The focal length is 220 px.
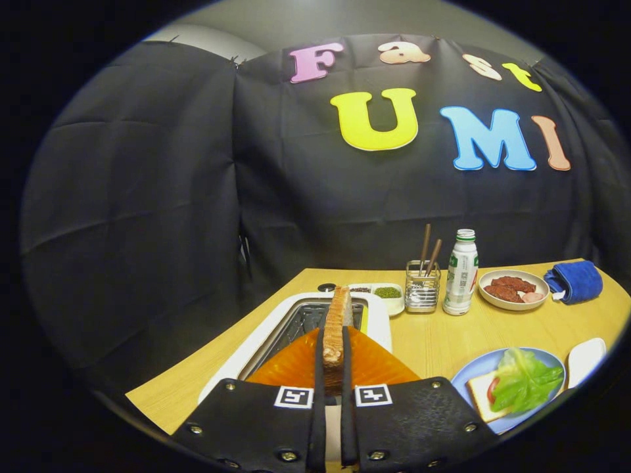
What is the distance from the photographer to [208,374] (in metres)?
0.284

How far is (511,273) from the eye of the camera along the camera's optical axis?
40.7 cm

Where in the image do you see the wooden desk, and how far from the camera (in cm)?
(430,338), 31.7 cm

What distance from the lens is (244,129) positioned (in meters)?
0.771

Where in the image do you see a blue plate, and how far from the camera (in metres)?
[470, 374], 0.181 metres

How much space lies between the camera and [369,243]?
0.736 metres

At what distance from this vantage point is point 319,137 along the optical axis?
2.344ft

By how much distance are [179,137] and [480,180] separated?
1.072 meters

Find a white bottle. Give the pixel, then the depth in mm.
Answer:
(461, 273), 344 mm

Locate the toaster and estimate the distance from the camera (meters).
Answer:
[292,322], 0.215 meters

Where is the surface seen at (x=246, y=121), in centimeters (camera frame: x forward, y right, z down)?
(76.0, -30.6, -56.5)

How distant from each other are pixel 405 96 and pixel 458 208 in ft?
1.726

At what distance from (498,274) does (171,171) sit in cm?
108.2

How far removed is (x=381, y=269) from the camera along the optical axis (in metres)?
0.739

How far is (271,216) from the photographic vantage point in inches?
32.94

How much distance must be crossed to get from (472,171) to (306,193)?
607 mm

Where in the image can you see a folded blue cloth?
[574, 280]

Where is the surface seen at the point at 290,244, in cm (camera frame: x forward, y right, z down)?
(84.4, -9.8, 3.7)

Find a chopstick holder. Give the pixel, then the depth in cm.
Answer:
[422, 288], 41.7 cm

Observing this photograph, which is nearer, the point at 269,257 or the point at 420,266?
the point at 420,266

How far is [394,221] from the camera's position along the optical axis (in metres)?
0.693

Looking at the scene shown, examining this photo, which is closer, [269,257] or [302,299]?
[302,299]

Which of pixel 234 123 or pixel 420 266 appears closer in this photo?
pixel 420 266
